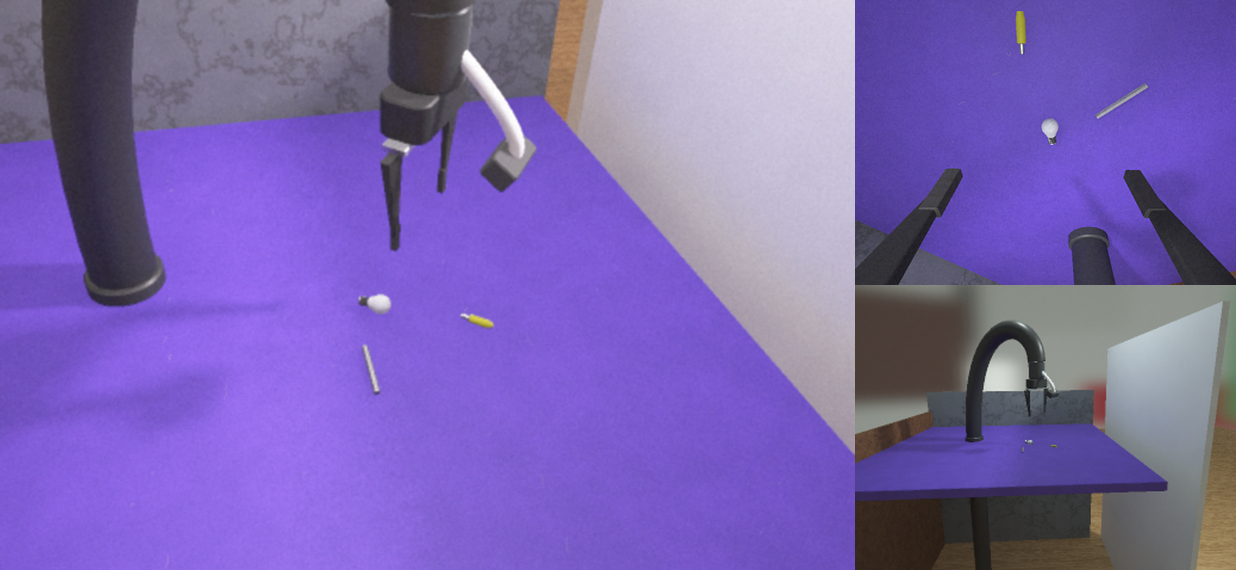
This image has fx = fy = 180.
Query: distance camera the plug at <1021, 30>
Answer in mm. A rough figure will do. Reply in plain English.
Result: 189 mm.
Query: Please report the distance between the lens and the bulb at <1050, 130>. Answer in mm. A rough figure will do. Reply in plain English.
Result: Roughly 239 mm from the viewpoint.
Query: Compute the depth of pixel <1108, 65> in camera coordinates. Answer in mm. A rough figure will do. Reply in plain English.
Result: I'd say 213 mm.
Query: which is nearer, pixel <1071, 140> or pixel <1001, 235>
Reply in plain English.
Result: Pixel <1071, 140> is in front.
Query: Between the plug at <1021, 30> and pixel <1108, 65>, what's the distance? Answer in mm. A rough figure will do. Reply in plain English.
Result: Estimated: 105 mm.
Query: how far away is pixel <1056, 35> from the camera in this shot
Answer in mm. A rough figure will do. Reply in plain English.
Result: About 199 mm from the camera.
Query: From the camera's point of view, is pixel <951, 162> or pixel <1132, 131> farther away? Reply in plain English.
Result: My answer is pixel <951, 162>.
